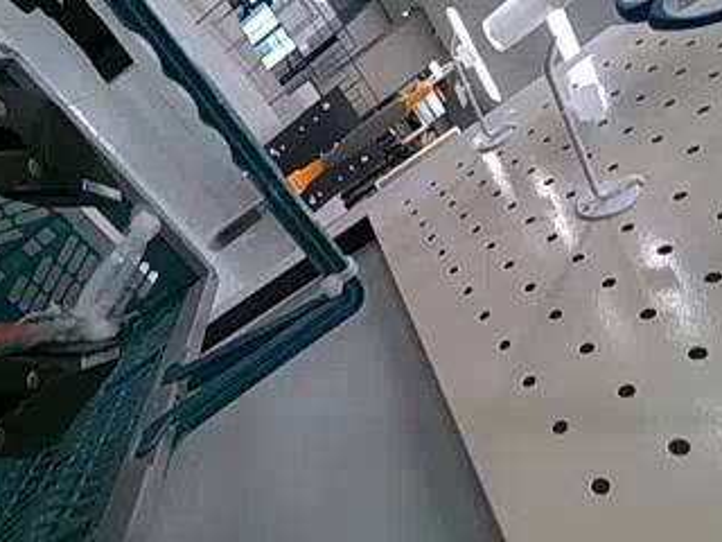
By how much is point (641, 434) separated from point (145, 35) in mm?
223

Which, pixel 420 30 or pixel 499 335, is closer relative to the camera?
pixel 499 335

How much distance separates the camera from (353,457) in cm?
29.8

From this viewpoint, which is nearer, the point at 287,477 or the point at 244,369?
the point at 244,369

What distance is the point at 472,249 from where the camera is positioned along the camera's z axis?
33.7 cm

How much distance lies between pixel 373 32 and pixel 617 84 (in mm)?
5820

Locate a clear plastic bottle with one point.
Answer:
[109, 276]

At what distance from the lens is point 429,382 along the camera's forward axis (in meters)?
0.307

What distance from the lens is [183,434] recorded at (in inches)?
8.54

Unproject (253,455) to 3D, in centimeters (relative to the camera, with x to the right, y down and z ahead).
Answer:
(-8.0, 13.7, 35.7)

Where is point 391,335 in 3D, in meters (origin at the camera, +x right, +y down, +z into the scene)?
(0.022, 0.048, 0.368)

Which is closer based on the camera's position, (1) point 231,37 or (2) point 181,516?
(2) point 181,516

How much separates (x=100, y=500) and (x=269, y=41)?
19.139ft

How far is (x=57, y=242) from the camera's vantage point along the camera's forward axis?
32.8 centimetres

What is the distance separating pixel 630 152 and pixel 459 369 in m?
0.180

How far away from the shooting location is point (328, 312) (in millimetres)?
210

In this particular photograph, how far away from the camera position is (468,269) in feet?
1.059

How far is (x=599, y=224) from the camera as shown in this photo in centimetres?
28.2
